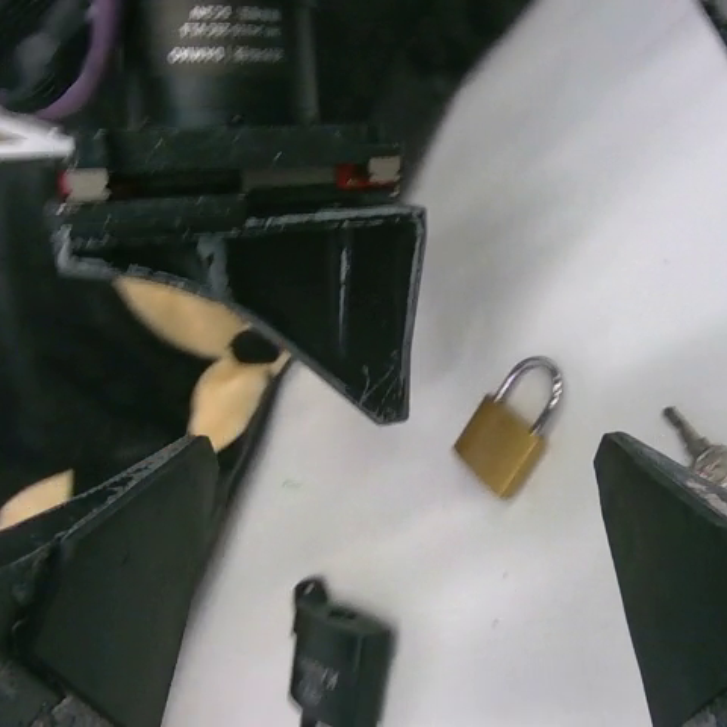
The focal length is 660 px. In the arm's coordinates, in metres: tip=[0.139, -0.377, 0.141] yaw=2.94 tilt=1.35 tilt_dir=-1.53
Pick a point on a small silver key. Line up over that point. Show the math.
Small silver key: at (715, 462)
Going straight down, the gripper lands at: (676, 501)
Gap right in the image ≈ 0.016 m
Gap up in the image ≈ 0.010 m
Image right, in the arm's axes = (cos(yaw), sin(yaw)) = (cos(2.94), sin(2.94)) = (-0.980, 0.200)
Image up, in the arm's axes = (-sin(yaw), cos(yaw)) = (-0.200, -0.980)
Move = gap right × image right + gap up × image up = 0.016 × (-0.980, 0.200) + 0.010 × (-0.200, -0.980) = (-0.018, -0.007) m
Target = tip + move = (0.139, -0.377) + (-0.018, -0.007) = (0.121, -0.384) m
Distance to move = √((-0.018)² + (-0.007)²) = 0.019 m
Lined up before the move (within 0.02 m)? 0.019 < 0.02, so yes
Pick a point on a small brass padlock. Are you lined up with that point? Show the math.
Small brass padlock: at (502, 443)
Going straight down, the gripper lands at: (676, 501)
Gap right in the image ≈ -0.067 m
Gap up in the image ≈ 0.031 m
Image right, in the arm's axes = (cos(yaw), sin(yaw)) = (cos(2.94), sin(2.94)) = (-0.980, 0.200)
Image up, in the arm's axes = (-sin(yaw), cos(yaw)) = (-0.200, -0.980)
Move = gap right × image right + gap up × image up = -0.067 × (-0.980, 0.200) + 0.031 × (-0.200, -0.980) = (0.059, -0.044) m
Target = tip + move = (0.139, -0.377) + (0.059, -0.044) = (0.198, -0.421) m
Distance to move = √(0.059² + (-0.044)²) = 0.074 m
Lined up (within 0.02 m)? 0.074 ≥ 0.02, so no
